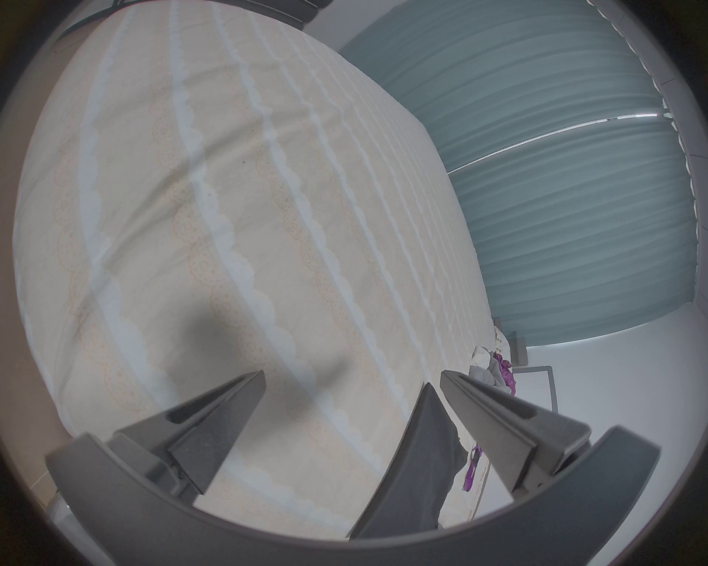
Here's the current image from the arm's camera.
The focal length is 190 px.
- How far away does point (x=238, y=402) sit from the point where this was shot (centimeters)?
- 6.6 centimeters
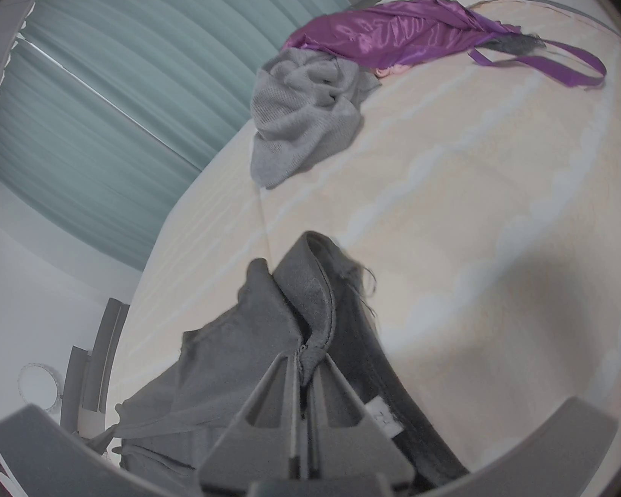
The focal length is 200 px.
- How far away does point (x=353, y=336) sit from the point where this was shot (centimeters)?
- 9.2 centimeters
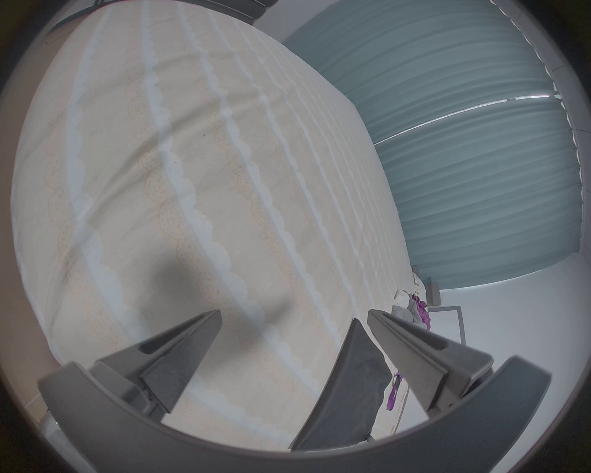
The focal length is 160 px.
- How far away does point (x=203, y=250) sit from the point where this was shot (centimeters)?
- 11.1 centimeters
